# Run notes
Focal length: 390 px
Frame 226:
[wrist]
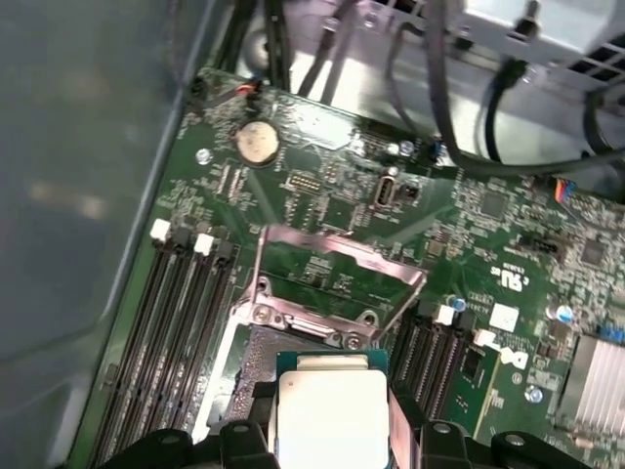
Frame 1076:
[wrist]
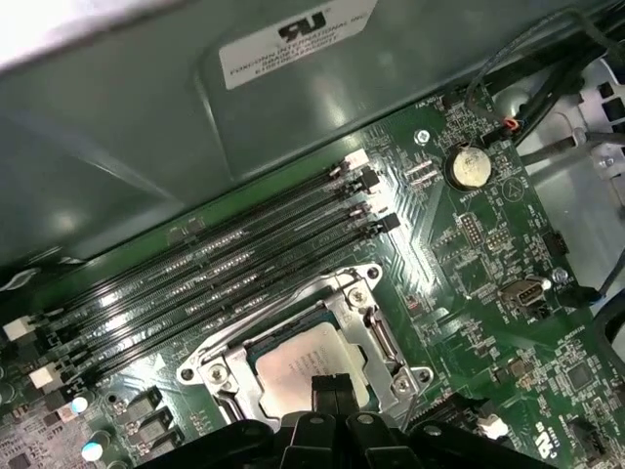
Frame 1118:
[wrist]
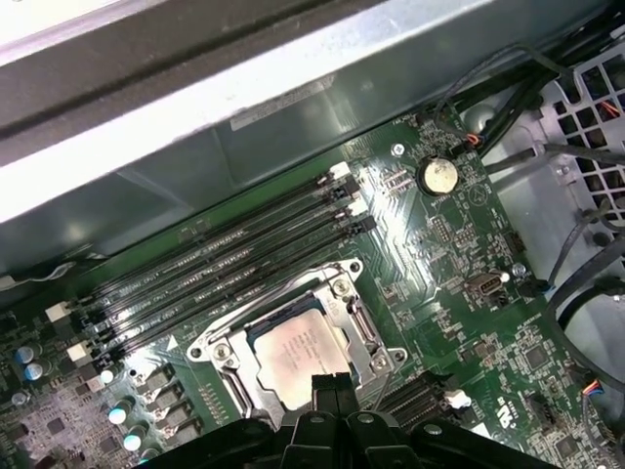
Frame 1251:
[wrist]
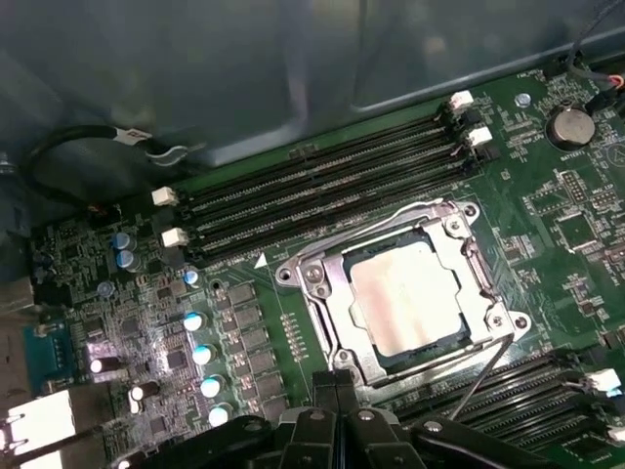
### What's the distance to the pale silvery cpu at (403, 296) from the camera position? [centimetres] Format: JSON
{"result_cm": 17.0}

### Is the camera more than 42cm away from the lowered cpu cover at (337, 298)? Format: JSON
{"result": false}

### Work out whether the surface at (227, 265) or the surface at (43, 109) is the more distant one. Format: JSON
{"result": "surface at (227, 265)"}

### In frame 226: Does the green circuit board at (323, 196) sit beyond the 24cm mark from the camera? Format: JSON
{"result": false}

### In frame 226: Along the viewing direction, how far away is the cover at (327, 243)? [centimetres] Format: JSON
{"result_cm": 19.3}

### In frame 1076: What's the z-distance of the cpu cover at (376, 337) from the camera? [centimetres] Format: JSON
{"result_cm": 17.5}

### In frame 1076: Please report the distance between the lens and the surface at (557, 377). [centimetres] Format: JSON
{"result_cm": 19.6}

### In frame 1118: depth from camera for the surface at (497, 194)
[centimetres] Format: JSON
{"result_cm": 24.2}

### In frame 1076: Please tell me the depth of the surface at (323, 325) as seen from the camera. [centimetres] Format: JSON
{"result_cm": 17.0}

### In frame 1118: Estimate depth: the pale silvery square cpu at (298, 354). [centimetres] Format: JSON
{"result_cm": 19.8}

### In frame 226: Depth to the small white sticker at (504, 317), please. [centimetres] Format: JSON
{"result_cm": 19.6}

